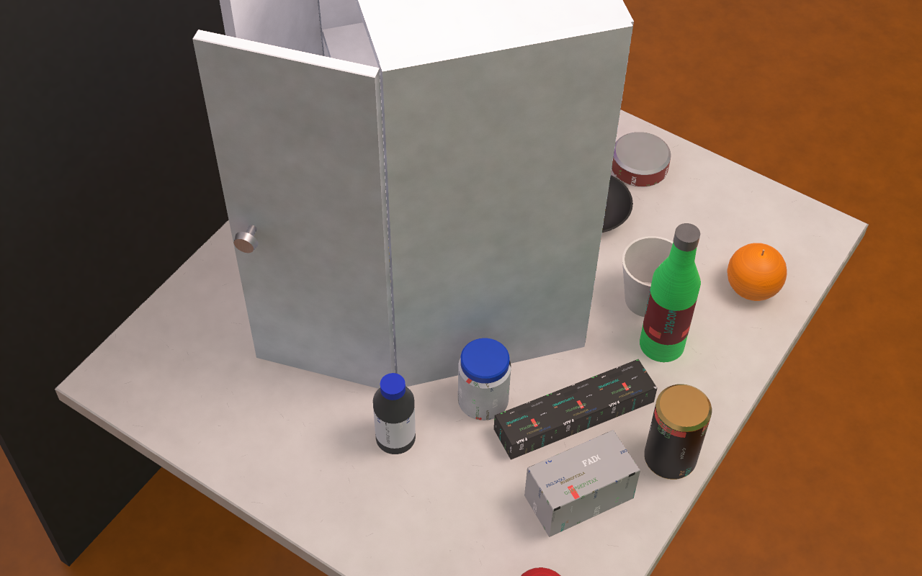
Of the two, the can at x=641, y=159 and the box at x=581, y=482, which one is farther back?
The can is deeper.
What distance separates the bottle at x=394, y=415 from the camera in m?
Roughly 1.57 meters.
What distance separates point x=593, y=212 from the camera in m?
1.52 meters from the camera.
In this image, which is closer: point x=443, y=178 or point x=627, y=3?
The closer one is point x=443, y=178.
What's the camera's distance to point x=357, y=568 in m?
Close to 1.55 meters.
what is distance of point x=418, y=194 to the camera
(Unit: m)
Estimated at 1.41 meters.
